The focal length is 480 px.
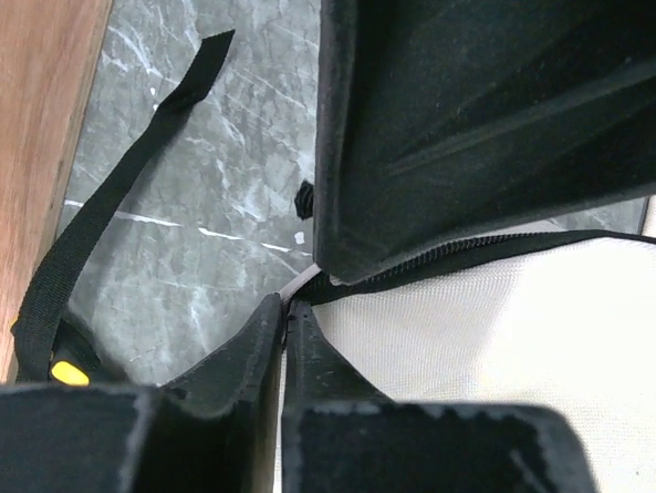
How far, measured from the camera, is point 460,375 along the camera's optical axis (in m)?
0.162

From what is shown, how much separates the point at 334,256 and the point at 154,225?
0.216 metres

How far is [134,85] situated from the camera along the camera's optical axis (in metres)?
0.295

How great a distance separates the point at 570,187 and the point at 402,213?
0.030 meters

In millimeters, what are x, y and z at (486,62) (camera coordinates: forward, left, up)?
(69, -22, 26)

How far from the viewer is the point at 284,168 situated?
11.30 inches

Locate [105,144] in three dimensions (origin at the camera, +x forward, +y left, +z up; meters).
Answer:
(0.297, 0.141, 0.065)

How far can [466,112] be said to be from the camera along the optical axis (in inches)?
2.94

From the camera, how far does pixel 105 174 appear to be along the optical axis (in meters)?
0.296

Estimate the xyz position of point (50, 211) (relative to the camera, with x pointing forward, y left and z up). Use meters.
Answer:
(0.289, 0.173, 0.022)

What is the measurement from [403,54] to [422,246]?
0.045 meters

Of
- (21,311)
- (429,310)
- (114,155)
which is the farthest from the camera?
(114,155)

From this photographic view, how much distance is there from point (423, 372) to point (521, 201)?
0.297 feet

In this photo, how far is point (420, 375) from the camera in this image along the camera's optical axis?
0.163 m

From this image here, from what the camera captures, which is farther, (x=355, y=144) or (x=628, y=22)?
(x=355, y=144)

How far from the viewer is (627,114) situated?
0.240 ft

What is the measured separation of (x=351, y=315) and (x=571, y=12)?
11.4 centimetres

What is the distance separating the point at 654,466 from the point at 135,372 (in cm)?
26.6

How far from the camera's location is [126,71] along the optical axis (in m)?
0.296

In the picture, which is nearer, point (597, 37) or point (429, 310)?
point (597, 37)

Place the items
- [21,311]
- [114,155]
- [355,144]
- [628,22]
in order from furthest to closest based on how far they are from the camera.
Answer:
[114,155], [21,311], [355,144], [628,22]

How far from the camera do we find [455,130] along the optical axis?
7.8 centimetres

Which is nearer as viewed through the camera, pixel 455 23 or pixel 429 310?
pixel 455 23
